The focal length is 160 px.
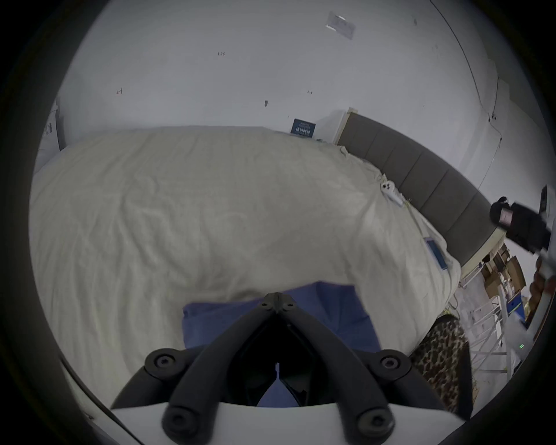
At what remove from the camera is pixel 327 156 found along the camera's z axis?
756 millimetres

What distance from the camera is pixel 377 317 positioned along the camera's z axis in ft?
0.741

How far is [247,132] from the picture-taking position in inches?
30.55

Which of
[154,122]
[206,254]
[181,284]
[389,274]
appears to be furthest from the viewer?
[154,122]

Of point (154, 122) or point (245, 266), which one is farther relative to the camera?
point (154, 122)

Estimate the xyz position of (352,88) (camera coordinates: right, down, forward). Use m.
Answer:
(0.552, -1.004, 0.866)

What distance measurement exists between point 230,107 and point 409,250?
1.122 metres

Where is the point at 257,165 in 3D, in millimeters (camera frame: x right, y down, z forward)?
(-65, -180, 488)

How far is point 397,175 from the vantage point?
65.9 centimetres

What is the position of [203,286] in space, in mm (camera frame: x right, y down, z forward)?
(-103, 86, 200)

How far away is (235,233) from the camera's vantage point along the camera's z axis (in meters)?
0.280

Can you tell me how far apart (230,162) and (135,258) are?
37.4 cm

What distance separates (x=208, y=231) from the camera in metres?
0.265

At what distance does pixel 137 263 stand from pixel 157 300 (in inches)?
2.79

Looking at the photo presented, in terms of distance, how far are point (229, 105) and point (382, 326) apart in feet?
3.826

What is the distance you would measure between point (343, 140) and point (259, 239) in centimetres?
107.1

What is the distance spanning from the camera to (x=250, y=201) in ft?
1.149

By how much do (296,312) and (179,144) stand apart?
662 mm

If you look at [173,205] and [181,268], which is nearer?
[181,268]

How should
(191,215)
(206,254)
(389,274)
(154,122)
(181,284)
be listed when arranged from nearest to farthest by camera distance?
(181,284) → (206,254) → (191,215) → (389,274) → (154,122)

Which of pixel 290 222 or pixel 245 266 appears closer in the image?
pixel 245 266

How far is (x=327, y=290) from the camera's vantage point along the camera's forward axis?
23.0cm

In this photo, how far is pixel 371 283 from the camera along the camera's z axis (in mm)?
277
